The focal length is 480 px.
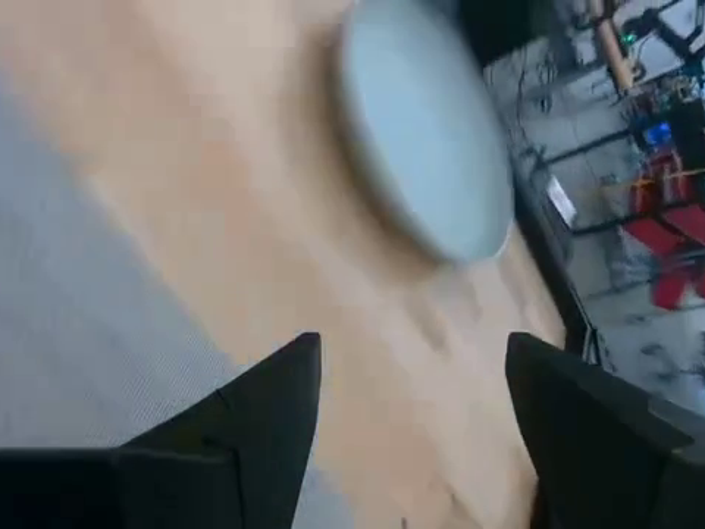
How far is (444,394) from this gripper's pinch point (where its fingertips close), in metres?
0.196

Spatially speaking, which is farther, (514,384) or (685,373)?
(685,373)

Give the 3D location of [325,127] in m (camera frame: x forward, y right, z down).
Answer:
(0.276, -0.016, -0.079)

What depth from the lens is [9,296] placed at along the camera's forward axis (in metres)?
0.141

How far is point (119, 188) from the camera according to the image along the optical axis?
0.574 feet

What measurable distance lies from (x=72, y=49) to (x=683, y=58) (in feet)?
9.327

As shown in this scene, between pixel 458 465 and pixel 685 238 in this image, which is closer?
pixel 458 465

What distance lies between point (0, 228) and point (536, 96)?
2794 millimetres

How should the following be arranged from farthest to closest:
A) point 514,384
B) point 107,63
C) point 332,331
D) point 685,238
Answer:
point 685,238 > point 332,331 > point 107,63 > point 514,384

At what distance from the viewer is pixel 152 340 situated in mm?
168

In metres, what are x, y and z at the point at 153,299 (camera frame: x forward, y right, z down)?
(0.172, -0.071, 0.012)

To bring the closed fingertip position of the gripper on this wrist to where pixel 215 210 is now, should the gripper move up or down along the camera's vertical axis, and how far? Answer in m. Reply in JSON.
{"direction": "up", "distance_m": 0.042}

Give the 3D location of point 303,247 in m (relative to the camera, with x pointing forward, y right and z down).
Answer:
(0.235, -0.024, -0.008)

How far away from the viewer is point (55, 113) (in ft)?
0.542

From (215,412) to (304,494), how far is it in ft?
0.486

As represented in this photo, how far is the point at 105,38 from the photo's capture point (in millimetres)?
188

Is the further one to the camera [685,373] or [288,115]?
[685,373]

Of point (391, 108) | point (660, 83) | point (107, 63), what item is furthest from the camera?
point (660, 83)

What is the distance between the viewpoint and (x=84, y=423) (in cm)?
14.5

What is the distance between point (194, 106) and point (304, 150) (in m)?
0.064

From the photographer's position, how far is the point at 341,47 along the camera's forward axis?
0.273 m

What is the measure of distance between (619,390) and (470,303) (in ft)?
0.915

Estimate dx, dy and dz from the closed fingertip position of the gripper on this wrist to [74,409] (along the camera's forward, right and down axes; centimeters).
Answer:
(3.6, -9.8, 2.4)

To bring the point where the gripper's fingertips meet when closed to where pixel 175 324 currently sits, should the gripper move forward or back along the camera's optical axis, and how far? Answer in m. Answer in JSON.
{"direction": "forward", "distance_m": 0.067}

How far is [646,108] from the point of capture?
2462 millimetres

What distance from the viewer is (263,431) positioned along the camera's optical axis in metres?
0.066

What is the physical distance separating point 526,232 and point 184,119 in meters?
0.356
